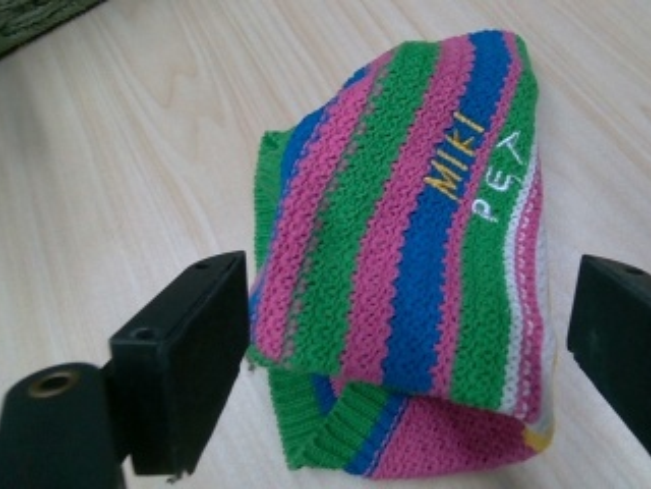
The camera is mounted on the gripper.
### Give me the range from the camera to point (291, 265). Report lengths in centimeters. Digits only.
13.6

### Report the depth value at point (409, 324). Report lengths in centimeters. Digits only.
12.8

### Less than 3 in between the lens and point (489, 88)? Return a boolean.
false

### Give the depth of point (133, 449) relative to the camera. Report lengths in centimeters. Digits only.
6.9

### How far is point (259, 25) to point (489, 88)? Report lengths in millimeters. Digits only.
149

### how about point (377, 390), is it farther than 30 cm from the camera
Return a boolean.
false

